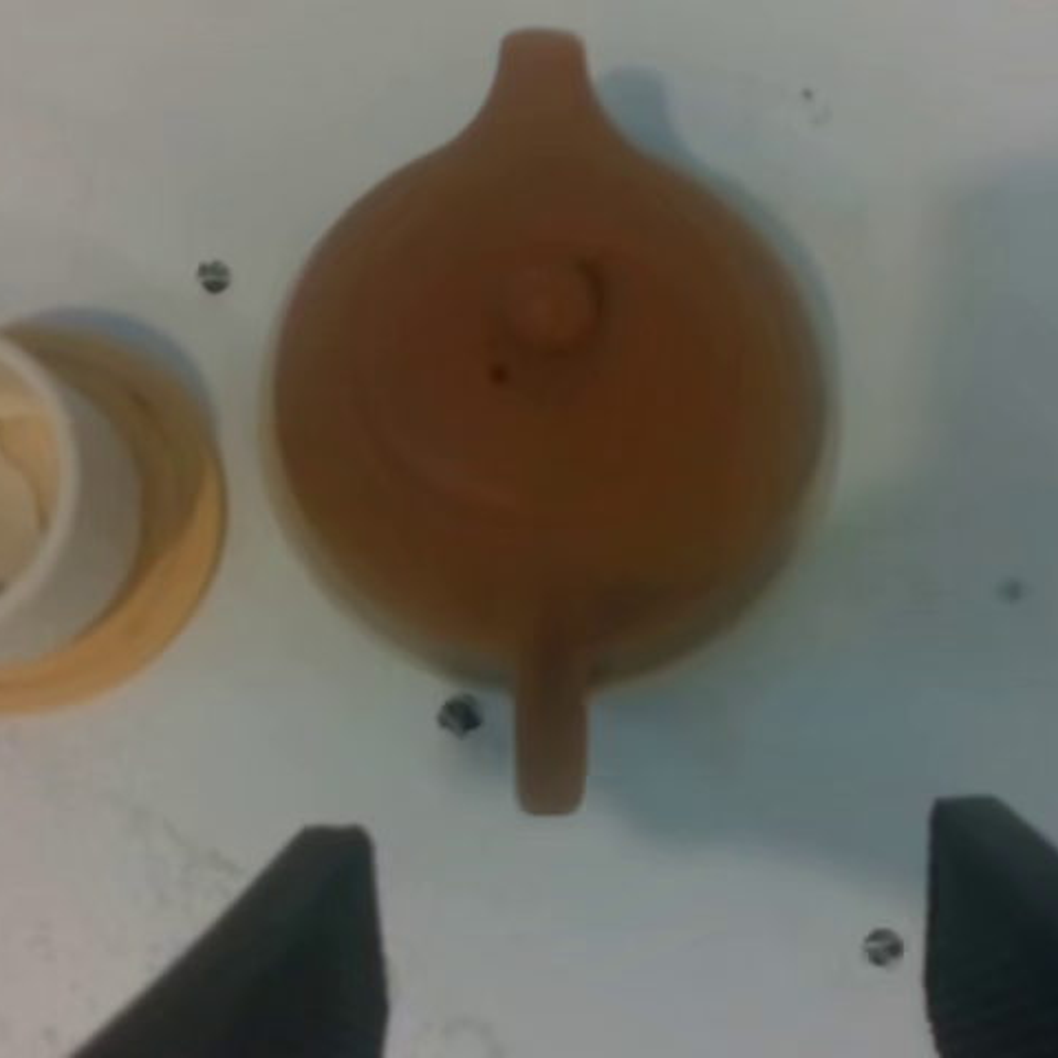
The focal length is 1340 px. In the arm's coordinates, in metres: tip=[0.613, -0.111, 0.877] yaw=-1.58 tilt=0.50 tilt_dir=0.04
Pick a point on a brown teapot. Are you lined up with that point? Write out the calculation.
Brown teapot: pixel (549, 408)
Where the gripper would land: (594, 762)
Error right in the image ≈ -0.008 m
Error up in the image ≈ 0.055 m
Image right, in the arm's axes = (cos(yaw), sin(yaw)) = (cos(-1.58), sin(-1.58)) = (-0.009, -1.000)
Image up, in the arm's axes = (-sin(yaw), cos(yaw)) = (1.000, -0.009)
Move = error right × image right + error up × image up = -0.008 × (-0.009, -1.000) + 0.055 × (1.000, -0.009) = (0.055, 0.008) m
New position = tip + move = (0.613, -0.111) + (0.055, 0.008) = (0.668, -0.103) m
Distance to move = √(0.055² + 0.008²) = 0.056 m
Lined up (within 0.02 m)? 0.056 ≥ 0.02, so no
